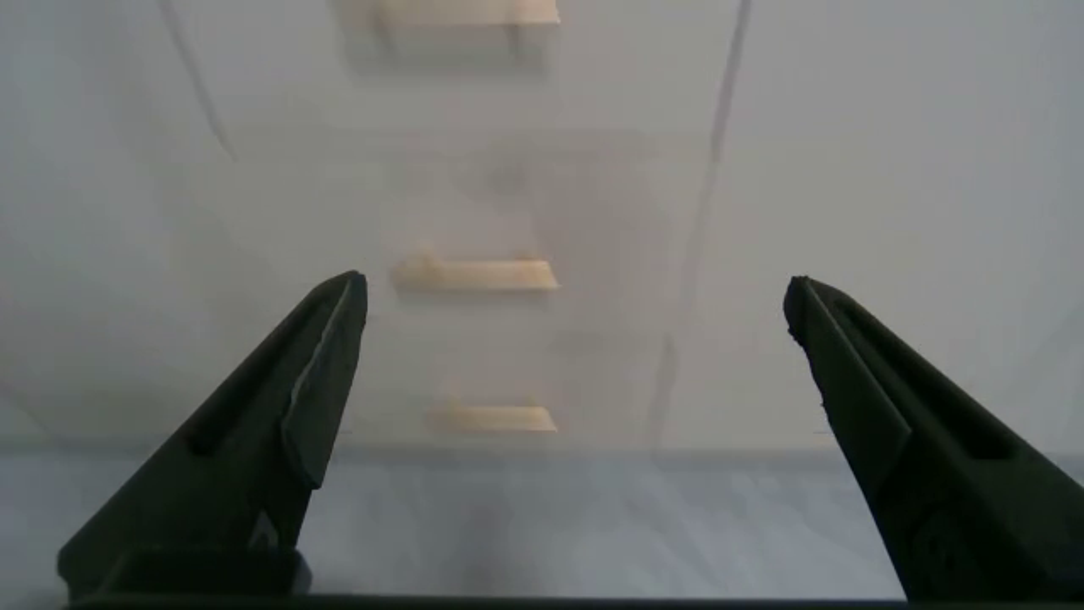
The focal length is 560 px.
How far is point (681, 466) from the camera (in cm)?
78.3
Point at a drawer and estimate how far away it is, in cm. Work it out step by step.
Pixel: (302, 94)
Endpoints: (200, 80), (718, 80)
Size in pixels = 718 − 200 = 518 px
Actual size ≈ 39.6 cm
Depth = focal length × actual size / size in pixels = 560 × 39.6 / 518 = 42.8 cm
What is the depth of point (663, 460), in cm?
79.0
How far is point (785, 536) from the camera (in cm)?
71.5
